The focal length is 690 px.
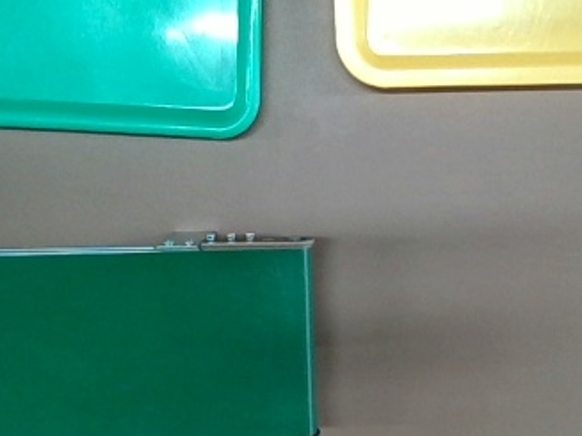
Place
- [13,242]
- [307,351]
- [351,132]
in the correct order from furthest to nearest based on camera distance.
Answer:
[13,242], [351,132], [307,351]

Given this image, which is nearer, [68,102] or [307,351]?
[307,351]

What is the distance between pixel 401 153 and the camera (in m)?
0.553

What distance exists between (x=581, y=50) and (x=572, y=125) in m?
0.058

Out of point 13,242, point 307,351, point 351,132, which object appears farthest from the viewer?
point 13,242

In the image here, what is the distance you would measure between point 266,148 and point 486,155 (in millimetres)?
178

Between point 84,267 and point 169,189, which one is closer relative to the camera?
point 84,267

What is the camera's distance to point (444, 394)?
1.893ft

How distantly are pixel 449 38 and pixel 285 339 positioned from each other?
26.5cm

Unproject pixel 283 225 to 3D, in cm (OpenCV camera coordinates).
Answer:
(-0.5, 0.6, 57.1)

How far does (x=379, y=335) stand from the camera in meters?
0.576

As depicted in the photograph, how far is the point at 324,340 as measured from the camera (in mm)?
580

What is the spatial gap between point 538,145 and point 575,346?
0.175 meters

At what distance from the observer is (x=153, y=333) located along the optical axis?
1.720ft

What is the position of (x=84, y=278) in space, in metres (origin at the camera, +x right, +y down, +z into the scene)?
(-0.150, 0.045, 0.523)

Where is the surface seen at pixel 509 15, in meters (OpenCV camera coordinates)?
(0.171, -0.158, 0.529)

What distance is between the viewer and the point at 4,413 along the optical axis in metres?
0.541

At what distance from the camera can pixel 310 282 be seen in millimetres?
517

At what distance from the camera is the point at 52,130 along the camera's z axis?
1.903ft

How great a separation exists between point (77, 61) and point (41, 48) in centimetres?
2.9

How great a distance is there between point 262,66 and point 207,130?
0.067 metres

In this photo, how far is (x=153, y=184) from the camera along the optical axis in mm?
578
